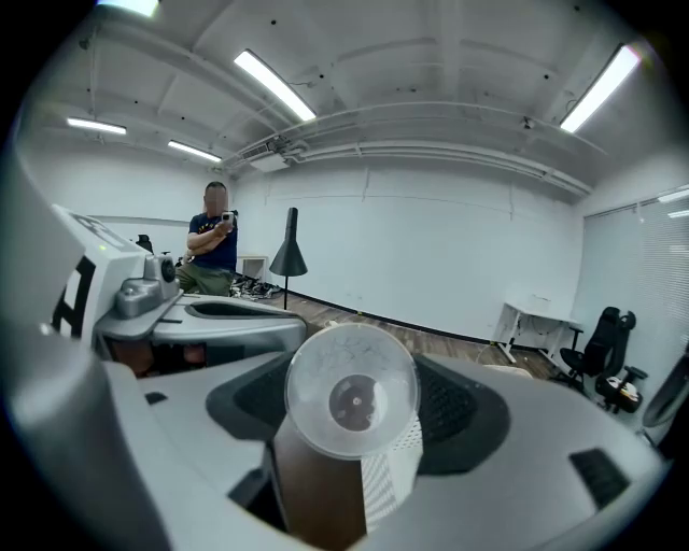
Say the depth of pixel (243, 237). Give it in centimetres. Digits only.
396.8
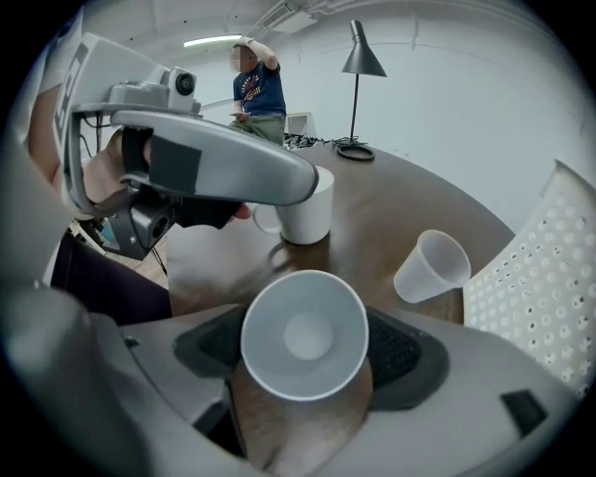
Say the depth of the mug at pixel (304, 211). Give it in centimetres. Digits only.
16.3
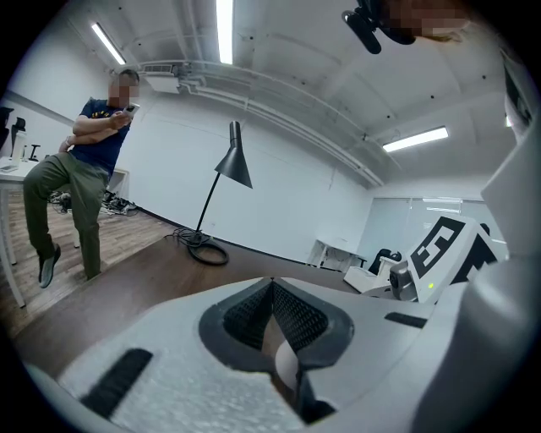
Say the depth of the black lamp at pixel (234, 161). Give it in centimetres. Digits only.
38.7
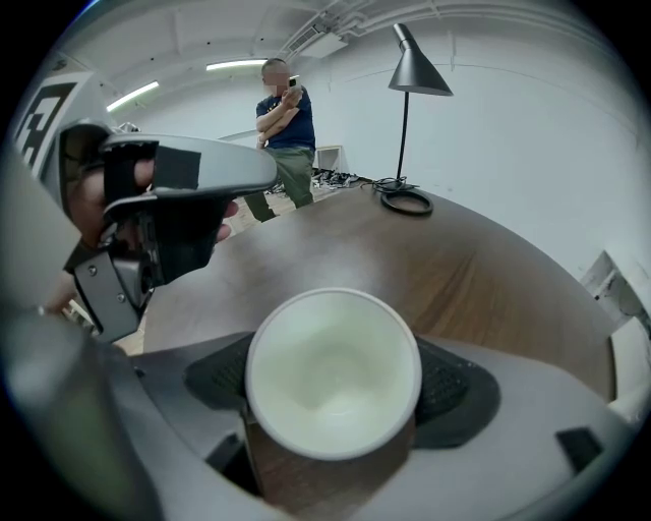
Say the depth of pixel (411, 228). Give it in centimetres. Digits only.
29.2
